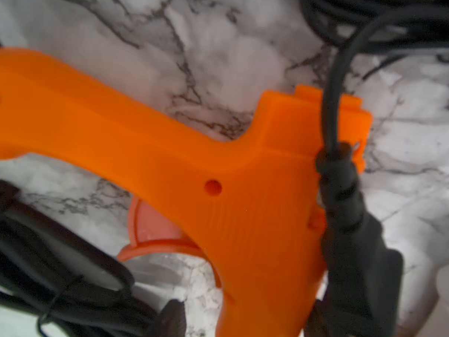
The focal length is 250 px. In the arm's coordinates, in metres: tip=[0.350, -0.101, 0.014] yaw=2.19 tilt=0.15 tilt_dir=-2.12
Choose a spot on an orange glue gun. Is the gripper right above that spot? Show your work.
Orange glue gun: at (222, 190)
Where the gripper would land: (239, 311)
Offset right in the image ≈ -0.003 m
Offset up in the image ≈ 0.055 m
Image right, in the arm's axes = (cos(yaw), sin(yaw)) = (cos(2.19), sin(2.19)) = (-0.580, 0.814)
Image up, in the arm's axes = (-sin(yaw), cos(yaw)) = (-0.814, -0.580)
Move = offset right × image right + offset up × image up = -0.003 × (-0.580, 0.814) + 0.055 × (-0.814, -0.580) = (-0.043, -0.034) m
Target = tip + move = (0.350, -0.101) + (-0.043, -0.034) = (0.307, -0.135) m
Distance to move = √((-0.043)² + (-0.034)²) = 0.055 m
Lined up (within 0.02 m)? 0.055 ≥ 0.02, so no
